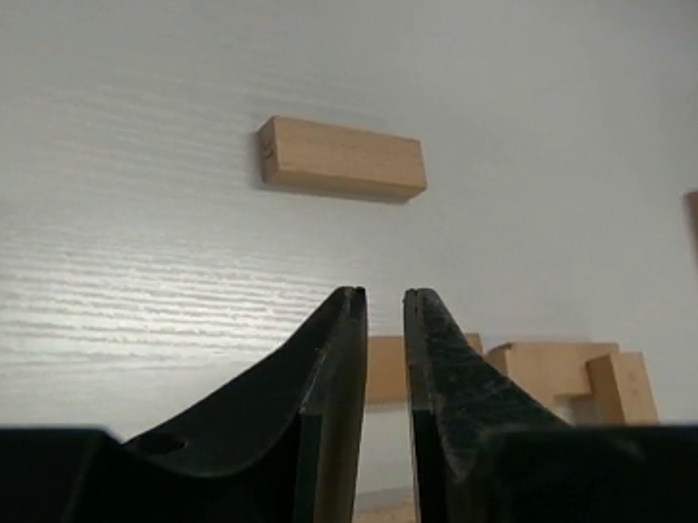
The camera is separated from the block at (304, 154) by 30.9 cm.
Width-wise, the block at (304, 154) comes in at 2.9 cm.
